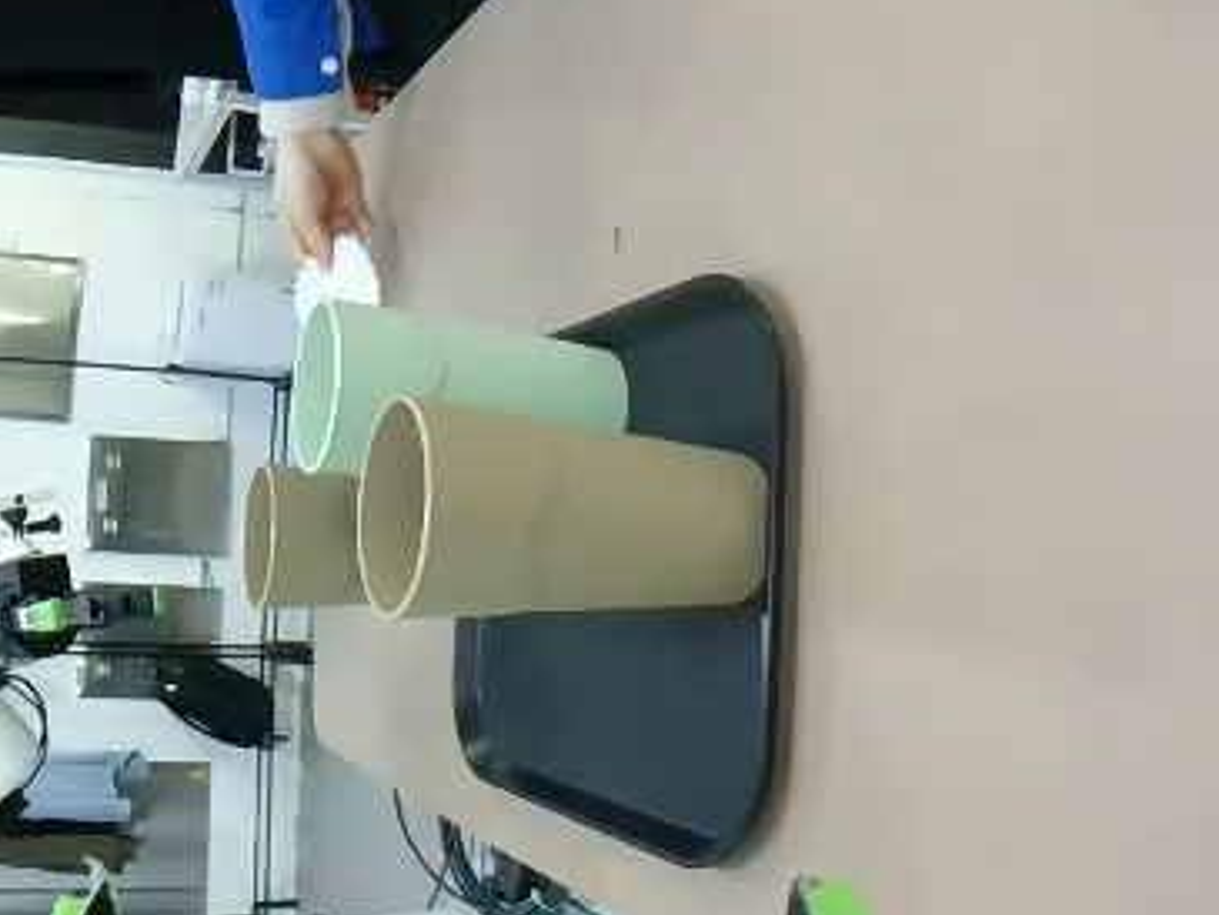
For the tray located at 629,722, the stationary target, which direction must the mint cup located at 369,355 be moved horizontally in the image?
Right.
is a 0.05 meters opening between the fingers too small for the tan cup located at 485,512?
Yes.
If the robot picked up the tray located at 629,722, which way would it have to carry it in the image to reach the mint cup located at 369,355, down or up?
Up.
